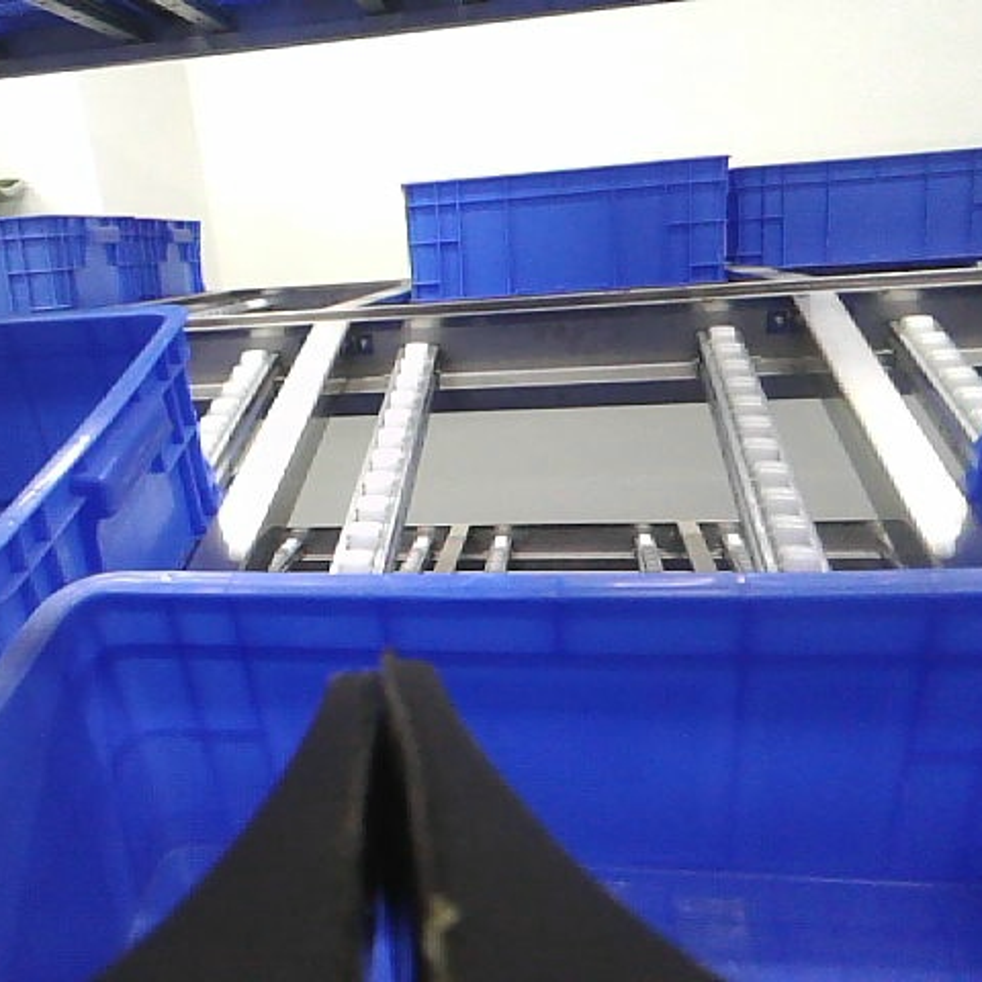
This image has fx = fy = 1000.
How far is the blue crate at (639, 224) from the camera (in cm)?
136.0
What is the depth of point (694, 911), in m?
0.444
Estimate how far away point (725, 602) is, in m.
0.384
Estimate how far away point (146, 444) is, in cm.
64.0
